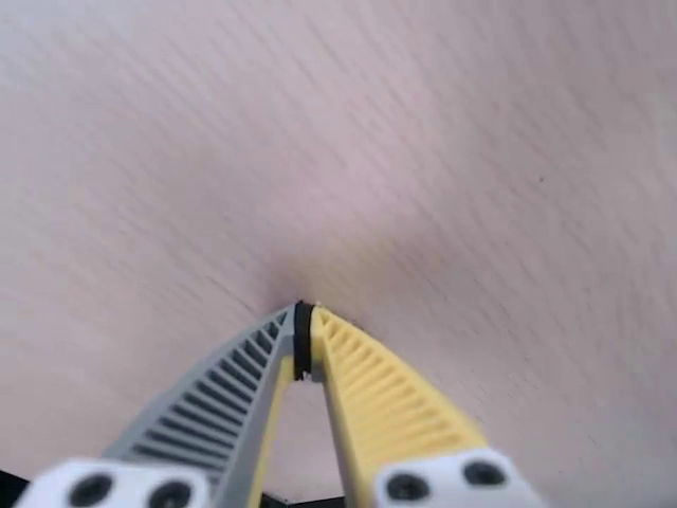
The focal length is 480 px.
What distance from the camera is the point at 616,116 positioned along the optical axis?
0.285 ft

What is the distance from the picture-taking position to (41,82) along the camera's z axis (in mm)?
81

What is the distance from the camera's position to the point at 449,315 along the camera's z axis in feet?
0.40

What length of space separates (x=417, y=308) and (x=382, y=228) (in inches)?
1.10

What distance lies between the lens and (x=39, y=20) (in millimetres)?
75

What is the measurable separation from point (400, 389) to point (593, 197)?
2.24 inches

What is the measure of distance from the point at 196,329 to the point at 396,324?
50 millimetres

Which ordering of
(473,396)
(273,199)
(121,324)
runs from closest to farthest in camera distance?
(273,199)
(121,324)
(473,396)

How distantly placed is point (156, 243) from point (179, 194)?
0.046 ft

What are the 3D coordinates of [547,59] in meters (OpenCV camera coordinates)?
(0.036, -0.031, 0.079)

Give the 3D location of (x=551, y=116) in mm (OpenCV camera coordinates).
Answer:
(40, -23, 86)

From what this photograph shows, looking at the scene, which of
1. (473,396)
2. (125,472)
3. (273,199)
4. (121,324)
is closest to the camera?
(125,472)

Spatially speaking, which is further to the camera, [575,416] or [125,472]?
[575,416]

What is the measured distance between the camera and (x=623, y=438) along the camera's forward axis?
170 millimetres

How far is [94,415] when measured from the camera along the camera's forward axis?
0.14 metres

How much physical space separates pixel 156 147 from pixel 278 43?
30mm

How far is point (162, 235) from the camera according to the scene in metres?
0.10

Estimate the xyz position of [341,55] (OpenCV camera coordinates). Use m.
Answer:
(0.002, -0.031, 0.078)

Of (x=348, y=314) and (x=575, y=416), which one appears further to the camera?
(x=575, y=416)

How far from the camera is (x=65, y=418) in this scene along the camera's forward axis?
5.55 inches

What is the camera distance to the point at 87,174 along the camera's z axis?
0.09 metres

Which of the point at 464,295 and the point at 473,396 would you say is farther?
the point at 473,396

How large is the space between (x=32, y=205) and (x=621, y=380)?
162mm
